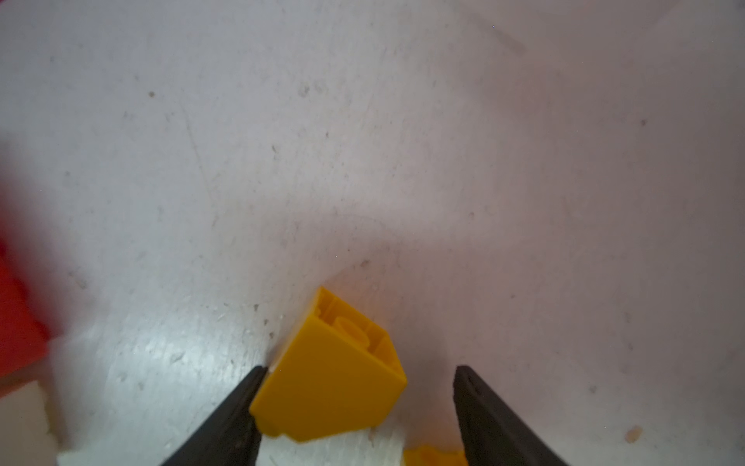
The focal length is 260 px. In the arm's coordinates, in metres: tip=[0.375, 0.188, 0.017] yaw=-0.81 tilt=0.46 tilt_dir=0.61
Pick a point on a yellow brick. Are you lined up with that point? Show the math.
Yellow brick: at (331, 375)
Going straight down, the gripper lands at: (361, 381)
Error right in the image ≈ -0.010 m
Error up in the image ≈ 0.015 m
Image right, in the arm's axes = (cos(yaw), sin(yaw)) = (cos(-0.81), sin(-0.81)) = (0.689, -0.724)
Image up, in the arm's axes = (-sin(yaw), cos(yaw)) = (0.724, 0.689)
Move = error right × image right + error up × image up = -0.010 × (0.689, -0.724) + 0.015 × (0.724, 0.689) = (0.004, 0.018) m
Target = tip + move = (0.375, 0.188) + (0.004, 0.018) = (0.379, 0.206) m
Distance to move = √(0.004² + 0.018²) = 0.018 m
Lined up (within 0.02 m)? 0.018 < 0.02, so yes
